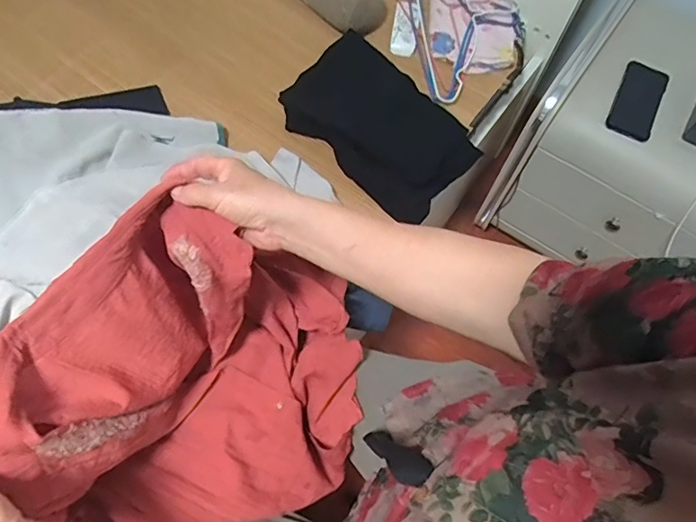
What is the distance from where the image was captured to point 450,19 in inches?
40.93

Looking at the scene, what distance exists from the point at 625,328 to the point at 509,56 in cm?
83.3

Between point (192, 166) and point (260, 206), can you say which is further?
point (192, 166)

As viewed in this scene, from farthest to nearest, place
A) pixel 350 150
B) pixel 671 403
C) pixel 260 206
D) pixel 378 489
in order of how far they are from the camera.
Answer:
1. pixel 350 150
2. pixel 378 489
3. pixel 260 206
4. pixel 671 403

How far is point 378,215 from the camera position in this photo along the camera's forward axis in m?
0.834

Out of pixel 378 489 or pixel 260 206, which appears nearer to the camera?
pixel 260 206

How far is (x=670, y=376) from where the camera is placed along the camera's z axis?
264 millimetres

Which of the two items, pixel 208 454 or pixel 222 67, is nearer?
pixel 208 454

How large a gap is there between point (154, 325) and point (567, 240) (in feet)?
3.043

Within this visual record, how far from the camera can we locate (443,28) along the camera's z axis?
1032mm

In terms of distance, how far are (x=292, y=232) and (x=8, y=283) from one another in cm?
39.8

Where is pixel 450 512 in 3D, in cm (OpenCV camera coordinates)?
(6.3, 15.5, 31.2)

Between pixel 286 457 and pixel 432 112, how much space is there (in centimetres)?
64.5

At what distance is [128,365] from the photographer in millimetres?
504

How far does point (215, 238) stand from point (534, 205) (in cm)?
82.6

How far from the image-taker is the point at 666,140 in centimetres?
88.7

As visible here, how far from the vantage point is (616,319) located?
319 mm

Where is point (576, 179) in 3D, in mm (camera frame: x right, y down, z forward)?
(444, -158, 982)

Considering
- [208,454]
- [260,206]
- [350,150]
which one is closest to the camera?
[260,206]

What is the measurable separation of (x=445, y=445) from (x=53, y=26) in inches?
46.87

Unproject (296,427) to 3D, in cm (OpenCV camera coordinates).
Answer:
(-6.3, 20.3, 61.5)

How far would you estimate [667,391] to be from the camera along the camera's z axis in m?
0.263

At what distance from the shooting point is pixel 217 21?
3.549ft
